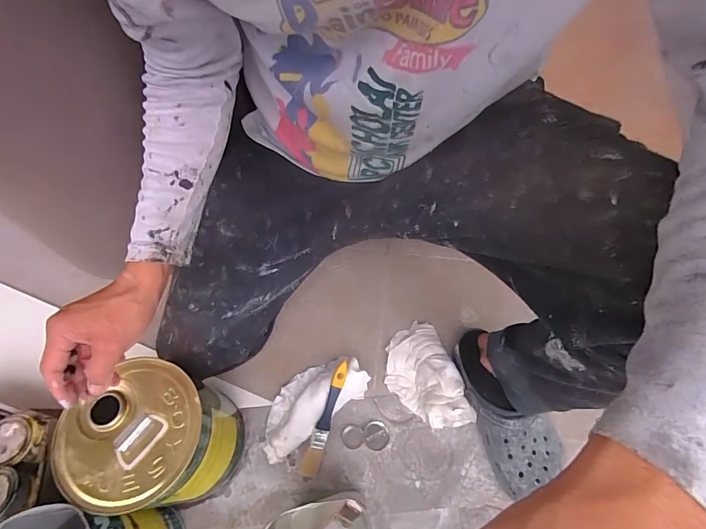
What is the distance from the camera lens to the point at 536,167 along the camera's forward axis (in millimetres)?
353

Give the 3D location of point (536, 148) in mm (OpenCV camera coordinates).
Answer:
(165, -104, 362)

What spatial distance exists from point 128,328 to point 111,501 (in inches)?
7.97

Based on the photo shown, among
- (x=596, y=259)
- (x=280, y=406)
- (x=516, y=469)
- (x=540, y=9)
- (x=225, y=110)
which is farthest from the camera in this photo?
(x=280, y=406)

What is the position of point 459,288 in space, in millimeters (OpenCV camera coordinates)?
(195, 45, 735)

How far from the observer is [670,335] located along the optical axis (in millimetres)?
173

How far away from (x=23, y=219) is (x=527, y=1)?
2.359ft

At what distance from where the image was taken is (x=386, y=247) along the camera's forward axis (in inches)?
30.28

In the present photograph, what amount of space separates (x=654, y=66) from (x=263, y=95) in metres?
0.732

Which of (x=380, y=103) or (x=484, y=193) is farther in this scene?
(x=484, y=193)

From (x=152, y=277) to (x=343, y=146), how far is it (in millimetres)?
226

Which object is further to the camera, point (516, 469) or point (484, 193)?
point (516, 469)

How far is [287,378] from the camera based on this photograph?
2.174 feet

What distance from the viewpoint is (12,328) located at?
750 mm

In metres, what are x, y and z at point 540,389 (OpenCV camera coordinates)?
(0.229, 0.154, 0.492)

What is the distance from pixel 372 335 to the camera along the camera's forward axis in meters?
0.706

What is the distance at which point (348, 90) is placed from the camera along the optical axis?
1.036 feet

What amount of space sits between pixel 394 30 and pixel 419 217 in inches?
7.53

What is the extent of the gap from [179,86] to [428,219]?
27.9 centimetres

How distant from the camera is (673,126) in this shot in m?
0.734

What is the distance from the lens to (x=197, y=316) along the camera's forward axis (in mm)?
553

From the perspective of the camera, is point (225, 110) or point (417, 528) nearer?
point (225, 110)

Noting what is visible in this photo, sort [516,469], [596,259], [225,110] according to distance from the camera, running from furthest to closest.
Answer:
[516,469], [225,110], [596,259]
